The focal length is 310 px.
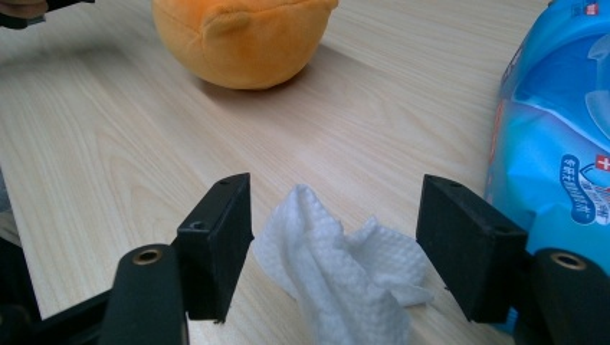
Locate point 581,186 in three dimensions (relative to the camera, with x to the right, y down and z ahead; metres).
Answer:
(0.100, 0.005, 0.112)

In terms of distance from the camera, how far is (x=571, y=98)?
0.456 feet

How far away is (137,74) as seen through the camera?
0.316 metres

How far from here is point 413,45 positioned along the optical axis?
0.303 m

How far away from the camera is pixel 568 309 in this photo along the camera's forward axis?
5.1 centimetres

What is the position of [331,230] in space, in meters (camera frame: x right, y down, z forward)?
(0.010, 0.022, 0.117)

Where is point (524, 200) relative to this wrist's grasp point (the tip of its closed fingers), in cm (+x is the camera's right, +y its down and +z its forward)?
(7.1, 0.4, 0.1)

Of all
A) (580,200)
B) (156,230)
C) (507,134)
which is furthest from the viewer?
(156,230)

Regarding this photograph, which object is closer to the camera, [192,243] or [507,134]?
[192,243]

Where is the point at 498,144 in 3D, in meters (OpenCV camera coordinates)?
(0.092, -0.013, 0.148)

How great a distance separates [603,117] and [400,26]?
24.5cm

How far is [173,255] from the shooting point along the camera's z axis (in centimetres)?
6.5

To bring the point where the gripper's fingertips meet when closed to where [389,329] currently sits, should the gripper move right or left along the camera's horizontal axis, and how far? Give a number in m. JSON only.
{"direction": "right", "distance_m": 0.021}

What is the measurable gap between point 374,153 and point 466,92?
10.1 centimetres

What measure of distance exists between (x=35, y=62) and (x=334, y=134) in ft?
1.216

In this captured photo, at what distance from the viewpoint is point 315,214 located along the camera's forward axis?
122 millimetres

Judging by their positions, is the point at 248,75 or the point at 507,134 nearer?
the point at 507,134

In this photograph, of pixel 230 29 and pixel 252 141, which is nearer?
pixel 230 29

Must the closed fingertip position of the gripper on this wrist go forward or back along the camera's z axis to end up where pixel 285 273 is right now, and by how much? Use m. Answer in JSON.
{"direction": "forward", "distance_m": 0.029}

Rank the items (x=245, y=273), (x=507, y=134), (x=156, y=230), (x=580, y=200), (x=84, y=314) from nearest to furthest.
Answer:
(x=84, y=314) → (x=580, y=200) → (x=507, y=134) → (x=245, y=273) → (x=156, y=230)

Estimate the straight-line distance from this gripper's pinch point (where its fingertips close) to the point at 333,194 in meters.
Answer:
0.080

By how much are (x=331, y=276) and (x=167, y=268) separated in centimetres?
6.4

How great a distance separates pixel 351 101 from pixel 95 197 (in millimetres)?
198

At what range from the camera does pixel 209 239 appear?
0.068 m

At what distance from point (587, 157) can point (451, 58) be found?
0.625 feet

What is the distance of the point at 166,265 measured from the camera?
62 mm

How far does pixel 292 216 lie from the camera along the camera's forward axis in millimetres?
125
